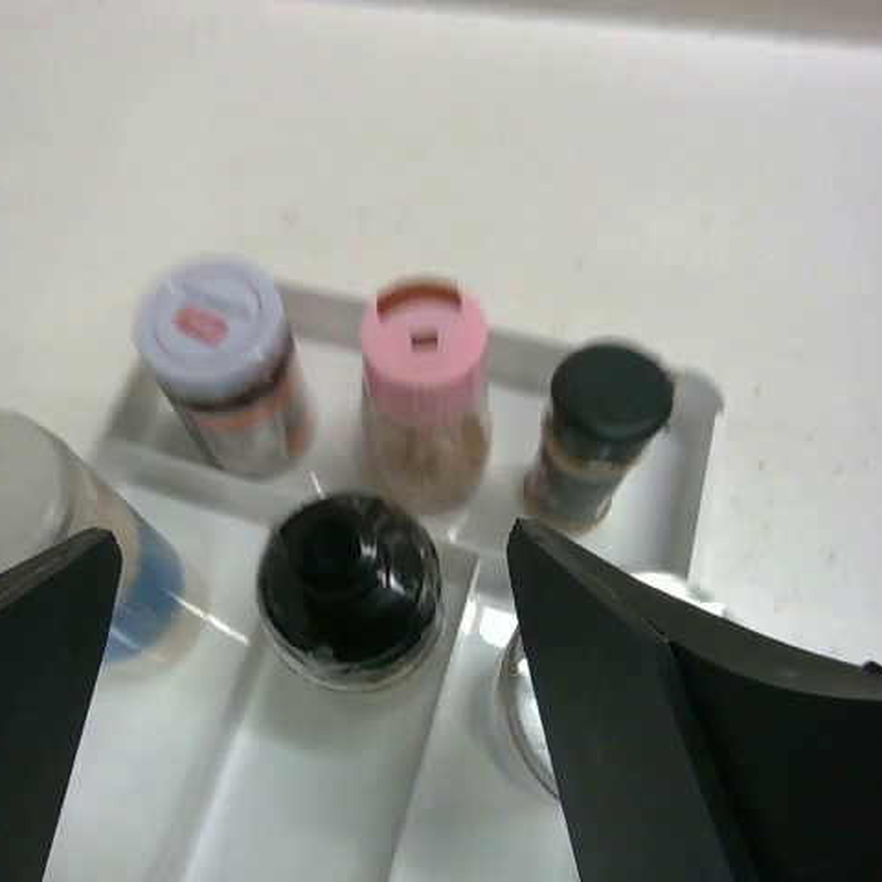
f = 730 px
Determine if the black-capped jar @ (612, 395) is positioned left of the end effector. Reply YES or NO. NO.
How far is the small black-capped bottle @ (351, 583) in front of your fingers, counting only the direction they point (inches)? 0.7 inches.
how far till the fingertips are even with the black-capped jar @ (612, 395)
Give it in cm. 9.0 centimeters.
